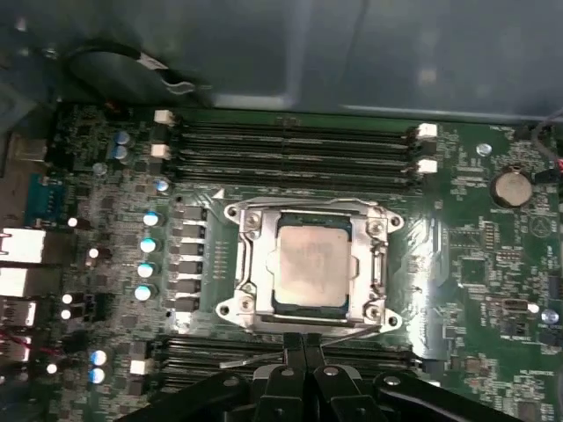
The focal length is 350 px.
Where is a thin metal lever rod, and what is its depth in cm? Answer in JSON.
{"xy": [249, 360], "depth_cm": 18.6}
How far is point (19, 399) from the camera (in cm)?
18.4
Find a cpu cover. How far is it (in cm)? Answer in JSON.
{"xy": [252, 258], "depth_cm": 19.4}
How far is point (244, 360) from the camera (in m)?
0.187
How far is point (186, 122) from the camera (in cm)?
20.6
